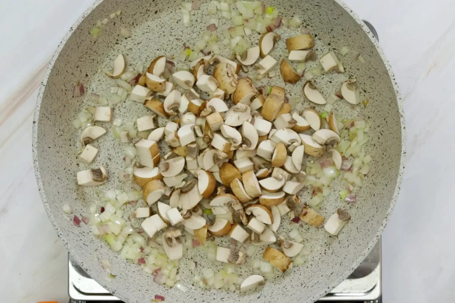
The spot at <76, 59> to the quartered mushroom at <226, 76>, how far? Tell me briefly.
About 11.4 centimeters, straight-line.
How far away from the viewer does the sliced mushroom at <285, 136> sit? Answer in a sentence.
It's roughly 46.2 centimeters from the lens.
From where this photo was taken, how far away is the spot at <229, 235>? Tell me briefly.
46.9 centimeters, roughly.
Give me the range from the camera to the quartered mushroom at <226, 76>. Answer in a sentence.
The quartered mushroom at <226, 76> sits about 46.8 centimeters away.
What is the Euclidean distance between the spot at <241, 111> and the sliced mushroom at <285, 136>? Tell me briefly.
Around 3.9 centimeters, point to point.
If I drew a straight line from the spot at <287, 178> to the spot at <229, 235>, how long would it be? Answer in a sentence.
The distance is about 6.3 centimeters.
